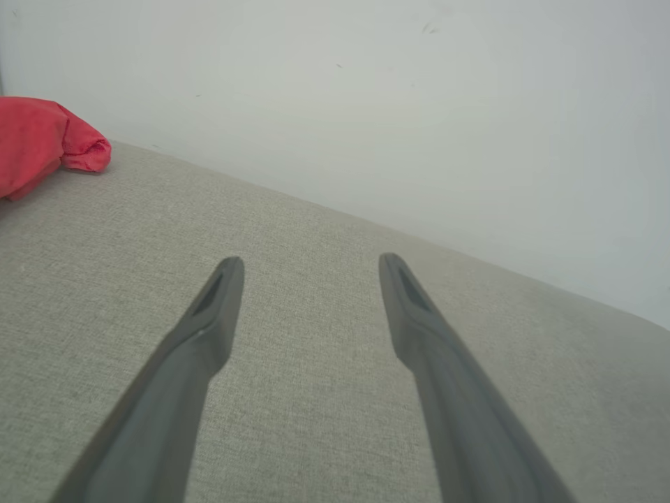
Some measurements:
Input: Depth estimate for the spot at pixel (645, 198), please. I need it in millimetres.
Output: Around 634 millimetres.
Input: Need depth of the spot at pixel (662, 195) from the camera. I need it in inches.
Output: Around 24.8 inches.
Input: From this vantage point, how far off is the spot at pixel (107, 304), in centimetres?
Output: Around 22.9 centimetres.
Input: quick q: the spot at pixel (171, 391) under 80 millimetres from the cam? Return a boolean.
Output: true
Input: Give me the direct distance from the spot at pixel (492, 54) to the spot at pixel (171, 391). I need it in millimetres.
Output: 618 millimetres
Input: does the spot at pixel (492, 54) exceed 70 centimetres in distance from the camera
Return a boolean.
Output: false
